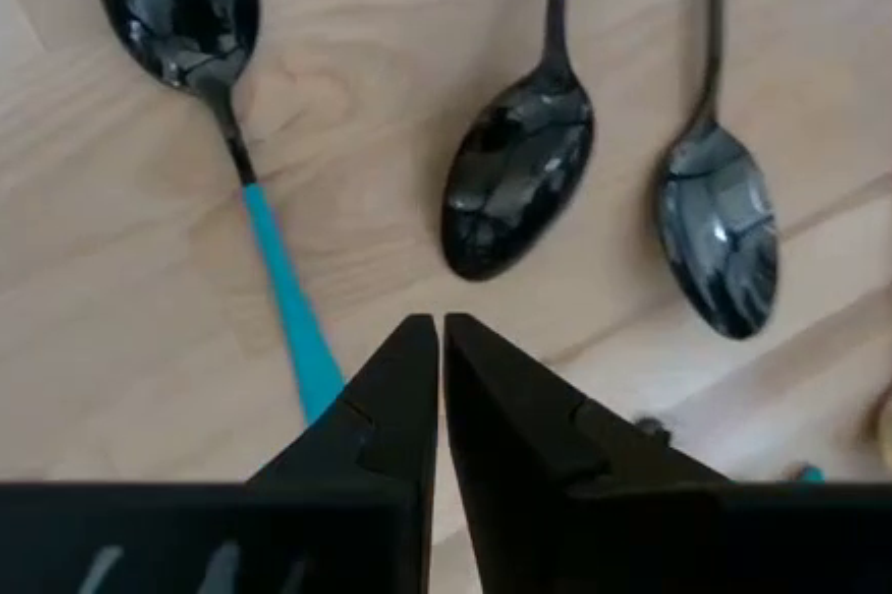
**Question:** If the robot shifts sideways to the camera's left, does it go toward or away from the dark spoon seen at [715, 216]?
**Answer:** away from

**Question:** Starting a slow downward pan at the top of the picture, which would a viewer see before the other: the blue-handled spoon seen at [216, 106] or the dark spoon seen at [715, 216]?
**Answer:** the blue-handled spoon

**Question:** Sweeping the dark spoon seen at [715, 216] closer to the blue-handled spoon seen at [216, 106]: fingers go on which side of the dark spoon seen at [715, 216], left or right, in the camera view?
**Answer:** right

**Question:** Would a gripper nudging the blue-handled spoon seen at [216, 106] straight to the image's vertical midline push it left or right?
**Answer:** right

